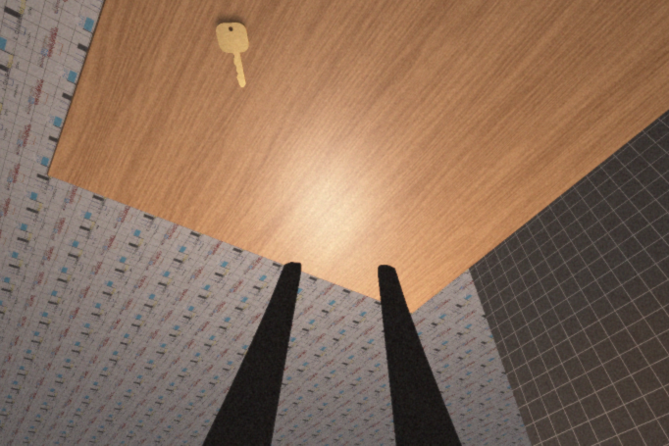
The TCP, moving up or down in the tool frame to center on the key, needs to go 4.7 centimeters up.
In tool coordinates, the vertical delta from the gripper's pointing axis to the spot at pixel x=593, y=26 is 6.1 centimeters up.
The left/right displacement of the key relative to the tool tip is 9.7 centimeters to the left.
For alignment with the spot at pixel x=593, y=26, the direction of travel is right.
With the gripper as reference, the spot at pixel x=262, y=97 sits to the left.
